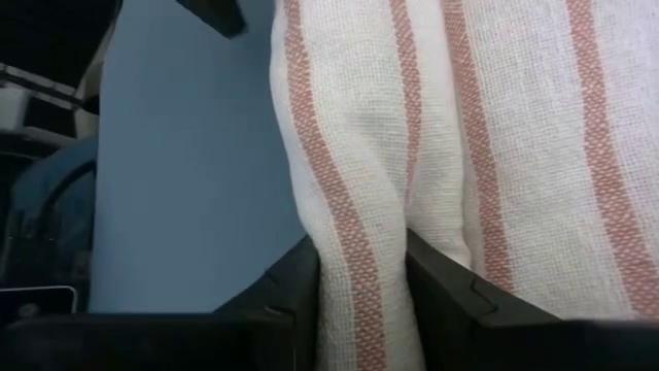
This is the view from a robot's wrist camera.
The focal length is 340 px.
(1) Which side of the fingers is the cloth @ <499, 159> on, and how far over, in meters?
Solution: 0.05 to the right
